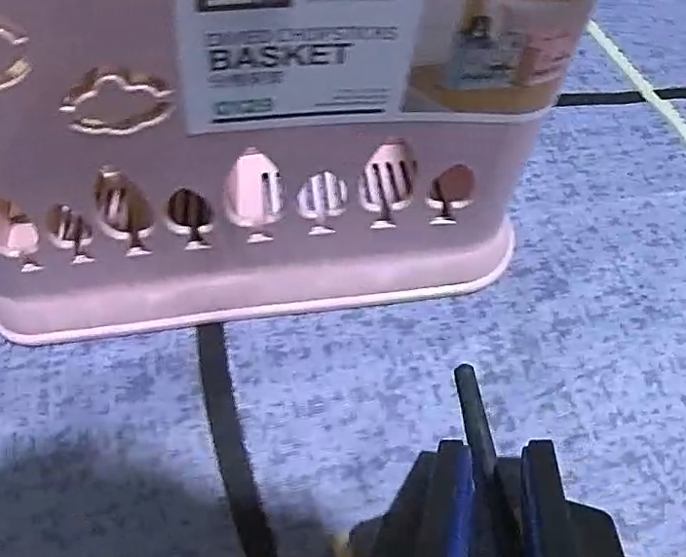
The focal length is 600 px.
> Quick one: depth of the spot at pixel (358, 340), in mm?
about 140 mm
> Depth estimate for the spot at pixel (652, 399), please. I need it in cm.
about 13.2 cm
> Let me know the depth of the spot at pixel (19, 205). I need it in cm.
about 11.0 cm
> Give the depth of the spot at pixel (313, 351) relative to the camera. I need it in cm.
about 13.9 cm
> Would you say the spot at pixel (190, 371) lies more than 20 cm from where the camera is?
no
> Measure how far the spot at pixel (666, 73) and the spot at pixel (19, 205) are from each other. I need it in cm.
about 23.5 cm
